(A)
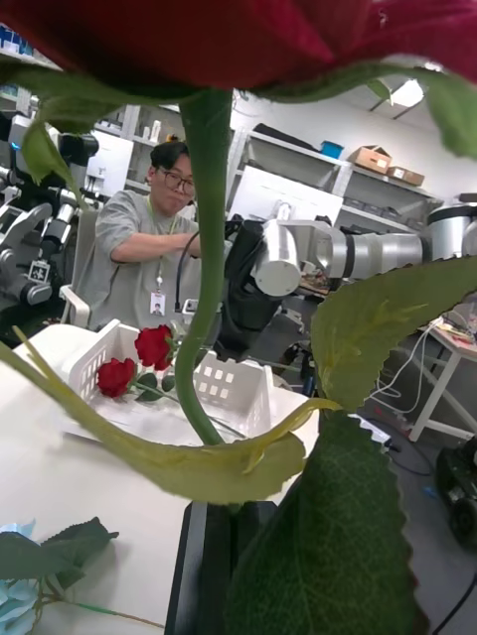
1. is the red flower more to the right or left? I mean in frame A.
left
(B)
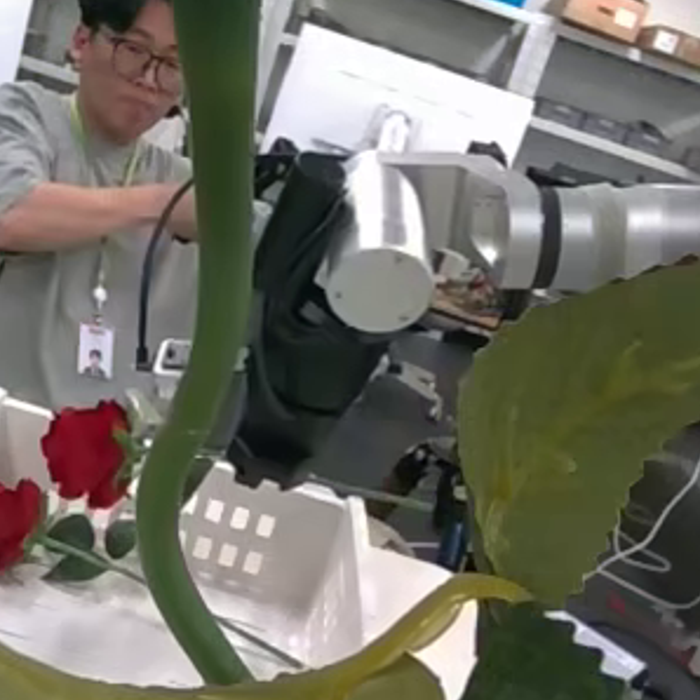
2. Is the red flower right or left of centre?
left
